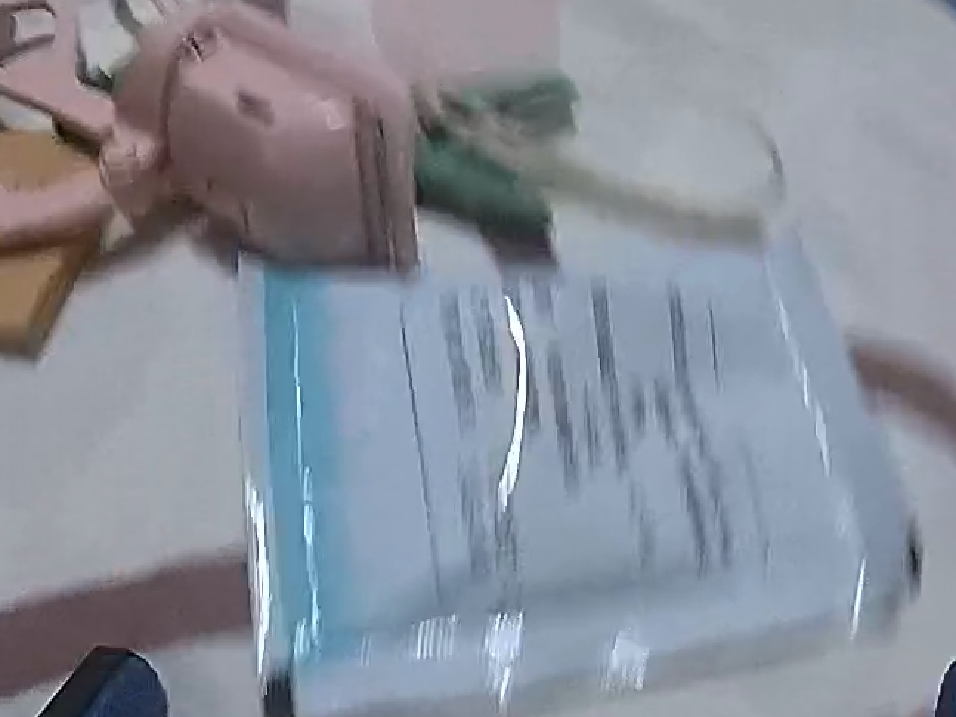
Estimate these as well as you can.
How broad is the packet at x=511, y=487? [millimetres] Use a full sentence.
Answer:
The estimated width of the packet at x=511, y=487 is 62mm.
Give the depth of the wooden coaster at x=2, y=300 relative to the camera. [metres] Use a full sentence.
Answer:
The range from the camera to the wooden coaster at x=2, y=300 is 0.127m.
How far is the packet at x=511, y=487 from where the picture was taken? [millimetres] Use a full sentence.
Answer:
The z-distance from the camera to the packet at x=511, y=487 is 127mm.
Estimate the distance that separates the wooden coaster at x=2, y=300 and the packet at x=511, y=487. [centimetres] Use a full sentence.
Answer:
In the real scene, the wooden coaster at x=2, y=300 and the packet at x=511, y=487 are separated by 8.7cm, point to point.
